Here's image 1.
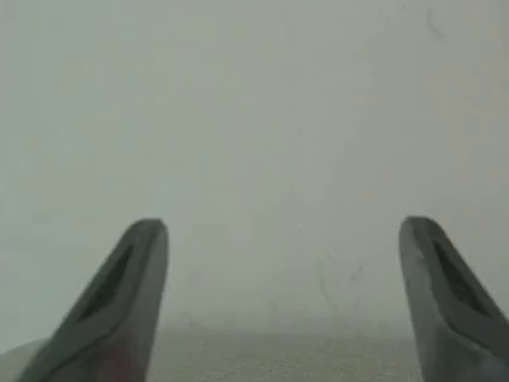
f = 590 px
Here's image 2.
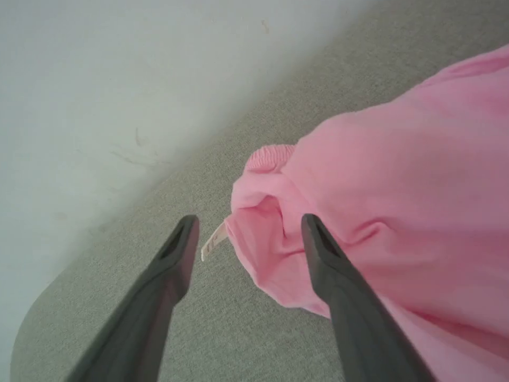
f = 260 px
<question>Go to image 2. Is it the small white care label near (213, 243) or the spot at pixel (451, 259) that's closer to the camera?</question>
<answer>spot at pixel (451, 259)</answer>
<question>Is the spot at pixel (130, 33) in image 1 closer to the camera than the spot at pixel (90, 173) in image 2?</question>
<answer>No</answer>
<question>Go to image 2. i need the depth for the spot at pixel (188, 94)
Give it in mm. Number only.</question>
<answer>353</answer>
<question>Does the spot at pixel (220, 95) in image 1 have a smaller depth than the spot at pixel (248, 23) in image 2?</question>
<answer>No</answer>
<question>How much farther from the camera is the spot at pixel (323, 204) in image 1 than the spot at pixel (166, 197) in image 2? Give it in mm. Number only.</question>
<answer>258</answer>
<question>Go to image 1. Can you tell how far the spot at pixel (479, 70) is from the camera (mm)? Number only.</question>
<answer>468</answer>
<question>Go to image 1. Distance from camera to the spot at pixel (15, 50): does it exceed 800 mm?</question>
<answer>No</answer>
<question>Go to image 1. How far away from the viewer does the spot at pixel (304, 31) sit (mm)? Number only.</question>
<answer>492</answer>
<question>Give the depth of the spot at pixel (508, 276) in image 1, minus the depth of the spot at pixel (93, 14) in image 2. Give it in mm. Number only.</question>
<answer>300</answer>
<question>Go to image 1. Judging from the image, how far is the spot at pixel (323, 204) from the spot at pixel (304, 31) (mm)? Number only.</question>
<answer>162</answer>
